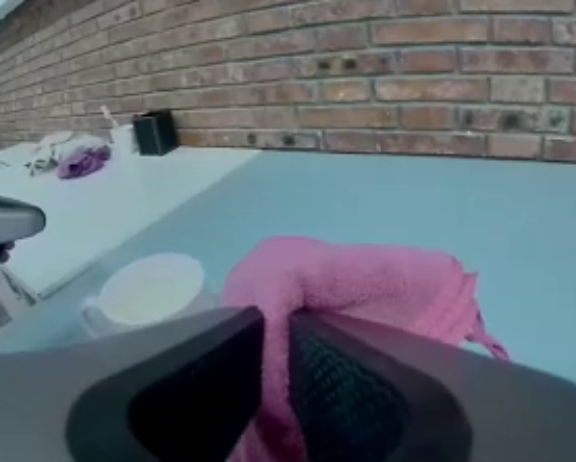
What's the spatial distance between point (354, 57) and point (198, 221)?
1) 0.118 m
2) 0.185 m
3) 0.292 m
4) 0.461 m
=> 4
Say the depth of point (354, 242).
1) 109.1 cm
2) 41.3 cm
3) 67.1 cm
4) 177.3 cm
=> 2
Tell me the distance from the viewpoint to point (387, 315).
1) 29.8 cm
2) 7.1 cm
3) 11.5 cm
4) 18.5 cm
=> 3
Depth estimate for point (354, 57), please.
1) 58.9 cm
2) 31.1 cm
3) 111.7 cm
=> 1
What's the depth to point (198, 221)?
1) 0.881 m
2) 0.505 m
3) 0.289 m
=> 2
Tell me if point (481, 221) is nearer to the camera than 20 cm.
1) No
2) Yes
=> 1
